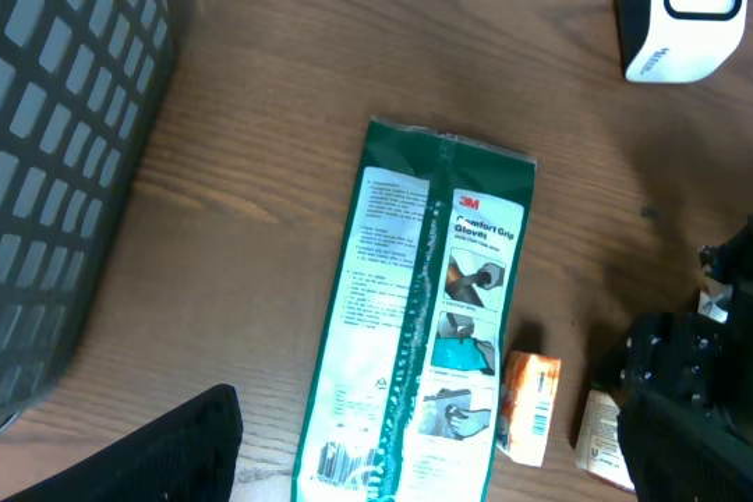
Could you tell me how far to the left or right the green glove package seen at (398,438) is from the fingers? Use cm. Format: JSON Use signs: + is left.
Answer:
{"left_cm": 2.0}
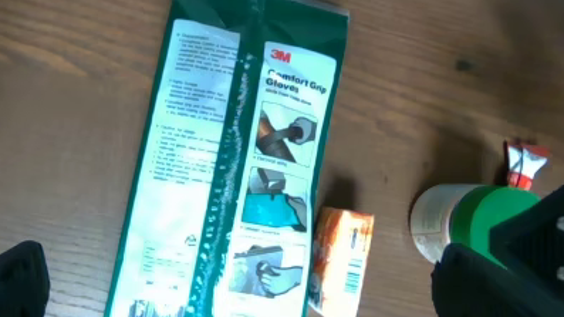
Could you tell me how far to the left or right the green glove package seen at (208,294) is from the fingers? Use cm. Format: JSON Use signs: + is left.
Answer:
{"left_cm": 2.0}
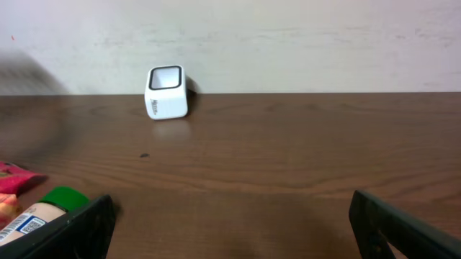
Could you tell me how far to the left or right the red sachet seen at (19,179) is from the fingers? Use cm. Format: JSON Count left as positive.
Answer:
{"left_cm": 31.1}
